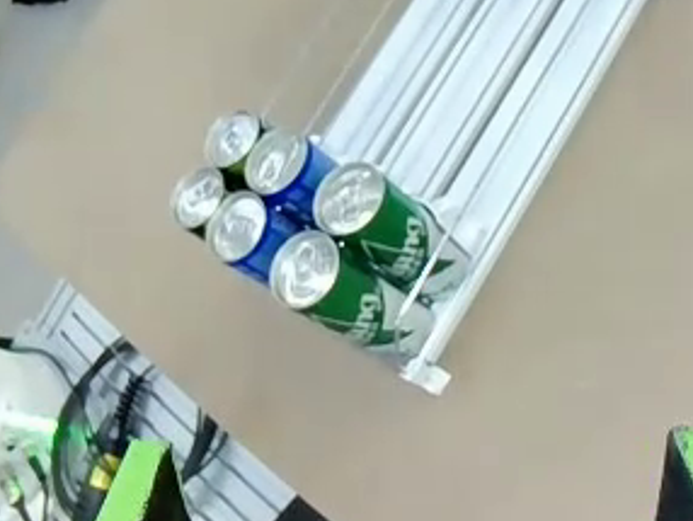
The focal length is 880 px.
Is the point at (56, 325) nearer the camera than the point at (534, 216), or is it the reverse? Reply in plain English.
The point at (534, 216) is closer.
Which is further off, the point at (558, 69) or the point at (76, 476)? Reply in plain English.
The point at (76, 476) sits farther back.
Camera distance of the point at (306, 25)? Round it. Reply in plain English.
Around 0.86 metres.
